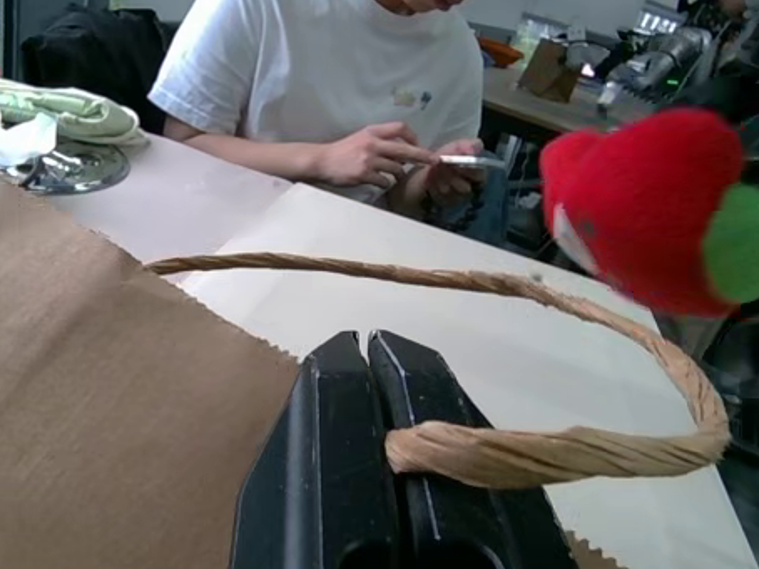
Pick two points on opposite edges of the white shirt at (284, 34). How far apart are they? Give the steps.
Physical span ≈ 42.5 cm
Opposite edges: (179, 30), (476, 42)
Span in pixels = √((476 - 179)² + (42 - 30)²) = 297 px
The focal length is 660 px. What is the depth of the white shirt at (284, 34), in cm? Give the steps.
Distance = focal length · physical span / span in pixels = 660 · 42.5 / 297 = 94.4 cm
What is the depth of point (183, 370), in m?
0.113
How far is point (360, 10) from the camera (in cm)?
84.8
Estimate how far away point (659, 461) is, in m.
0.068
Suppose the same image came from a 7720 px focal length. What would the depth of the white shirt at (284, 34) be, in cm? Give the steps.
Distance = focal length · physical span / span in pixels = 7720 · 42.5 / 297 = 1104.7 cm
